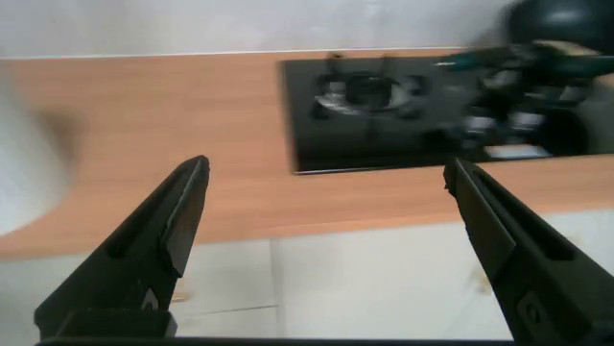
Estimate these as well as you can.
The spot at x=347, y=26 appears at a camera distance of 80.6 cm.
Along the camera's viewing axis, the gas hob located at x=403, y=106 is 55.4 cm out.
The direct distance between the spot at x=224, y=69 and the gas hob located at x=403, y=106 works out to 37.8 cm.
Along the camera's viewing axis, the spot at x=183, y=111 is 54.8 cm out.
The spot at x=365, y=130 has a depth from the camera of 50.6 cm.
